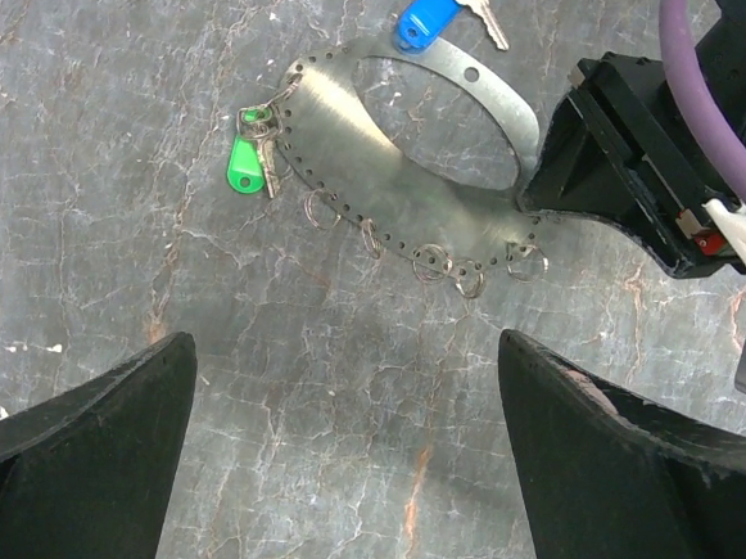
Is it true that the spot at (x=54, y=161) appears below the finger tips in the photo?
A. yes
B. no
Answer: B
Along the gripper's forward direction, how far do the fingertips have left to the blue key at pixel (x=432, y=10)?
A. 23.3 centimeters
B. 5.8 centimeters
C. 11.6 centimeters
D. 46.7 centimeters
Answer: A
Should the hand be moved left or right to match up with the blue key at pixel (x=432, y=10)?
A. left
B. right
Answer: B
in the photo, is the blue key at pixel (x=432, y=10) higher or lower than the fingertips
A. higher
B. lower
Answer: A
